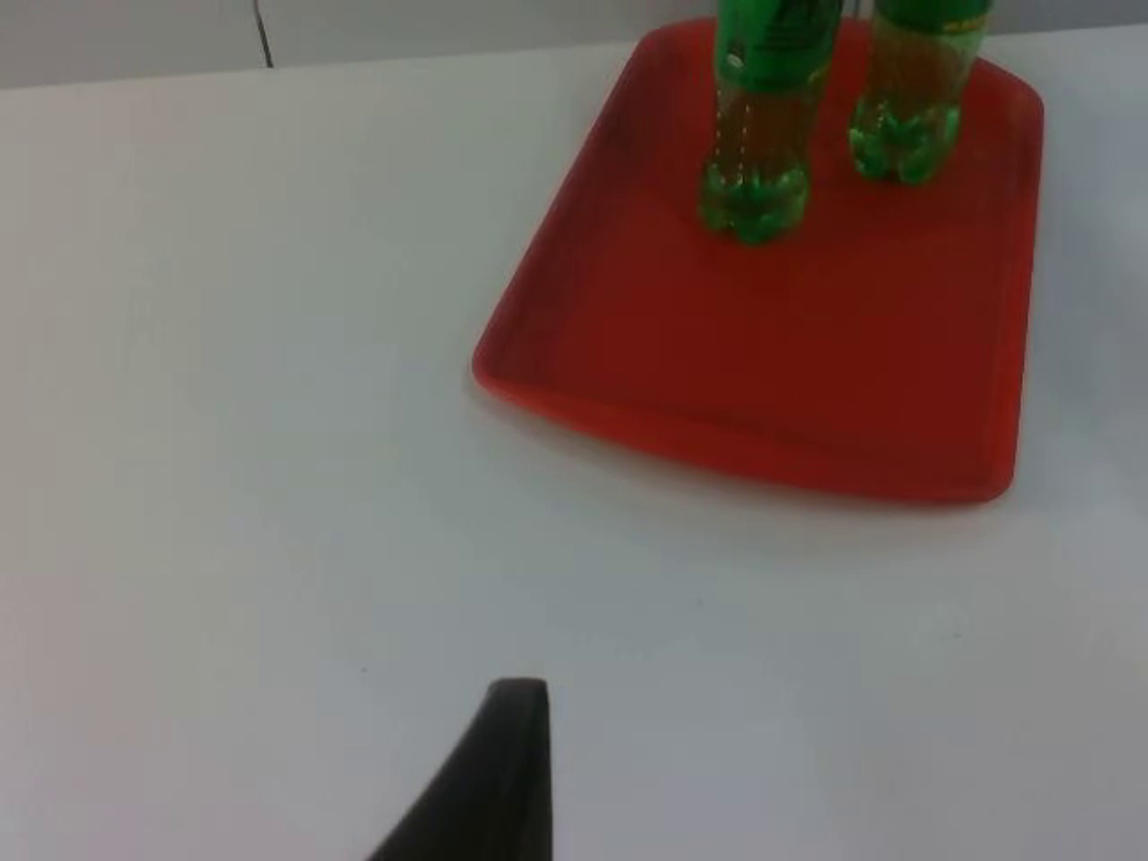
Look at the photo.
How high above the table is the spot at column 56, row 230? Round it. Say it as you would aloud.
zero inches
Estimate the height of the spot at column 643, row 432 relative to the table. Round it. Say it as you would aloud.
one inch
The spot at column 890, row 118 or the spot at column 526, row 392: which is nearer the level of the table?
the spot at column 526, row 392
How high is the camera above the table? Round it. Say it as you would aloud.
sixteen inches
